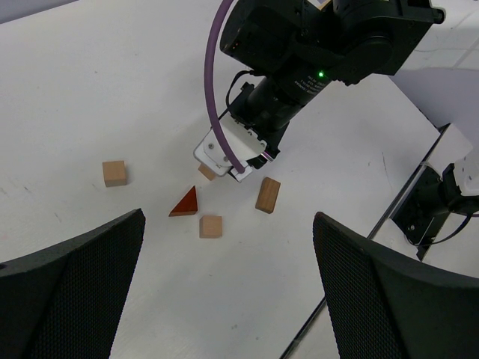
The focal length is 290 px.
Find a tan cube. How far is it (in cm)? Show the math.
Pixel: (114, 170)
Endpoints: (113, 161), (116, 185)
Size in pixels = sqrt((116 - 113)**2 + (185 - 161)**2) = 24 px
Physical size ~ 3.6 cm
Depth = focal length * physical size / size in pixels = 290 * 3.6 / 24 = 43.5 cm
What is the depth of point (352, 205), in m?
0.587
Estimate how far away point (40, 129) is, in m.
0.442
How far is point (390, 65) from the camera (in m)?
0.258
